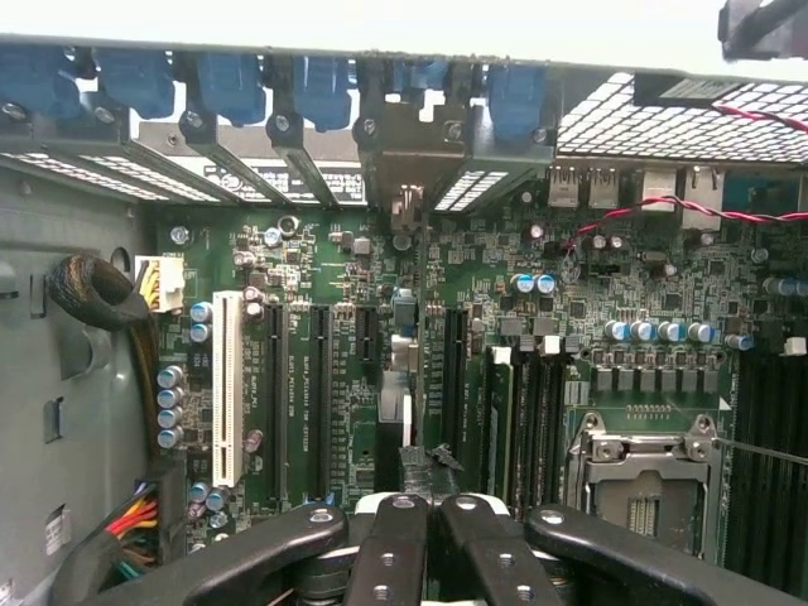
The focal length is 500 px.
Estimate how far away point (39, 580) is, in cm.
16.3
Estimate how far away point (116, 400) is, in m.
0.206
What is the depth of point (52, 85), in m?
0.103
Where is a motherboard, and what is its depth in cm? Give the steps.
Location: (557, 360)
Opposite edges: (161, 361), (737, 373)
Size in pixels = √((737 − 161)² + (373 − 361)²) = 576 px
Physical size ≈ 27.2 cm
Distance = focal length × physical size / size in pixels = 500 × 27.2 / 576 = 23.6 cm
